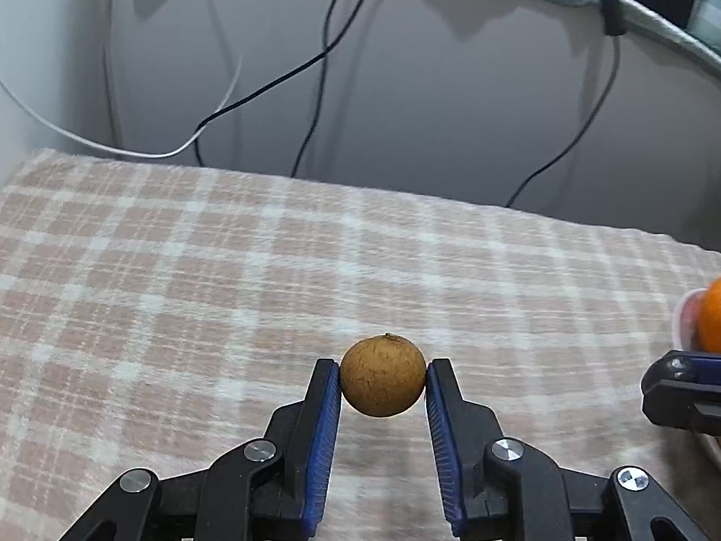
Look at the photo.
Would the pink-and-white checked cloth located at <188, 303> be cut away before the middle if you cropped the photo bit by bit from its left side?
yes
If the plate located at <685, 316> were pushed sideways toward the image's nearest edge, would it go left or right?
right
